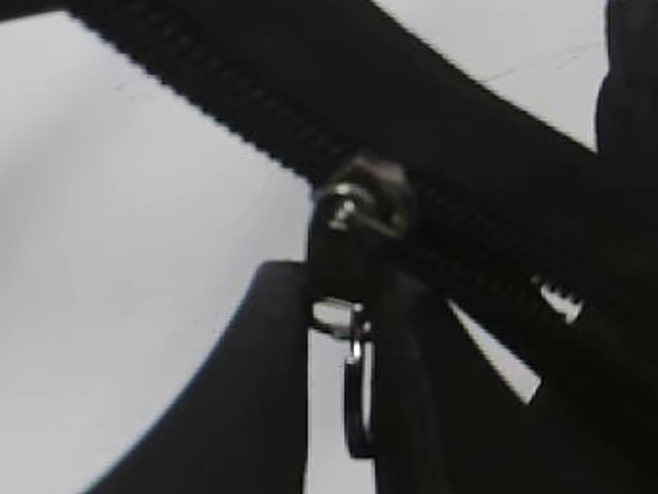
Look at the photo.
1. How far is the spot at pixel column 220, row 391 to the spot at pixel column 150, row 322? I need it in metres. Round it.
Looks like 0.27 metres.
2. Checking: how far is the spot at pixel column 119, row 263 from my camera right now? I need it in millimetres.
I'd say 367 millimetres.
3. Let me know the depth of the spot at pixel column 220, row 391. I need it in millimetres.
89 millimetres.
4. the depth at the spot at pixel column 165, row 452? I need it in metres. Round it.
The camera is 0.08 metres from the spot at pixel column 165, row 452.
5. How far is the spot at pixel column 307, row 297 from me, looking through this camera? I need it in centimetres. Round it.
11 centimetres from the camera.
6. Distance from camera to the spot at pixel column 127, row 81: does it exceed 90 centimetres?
No.
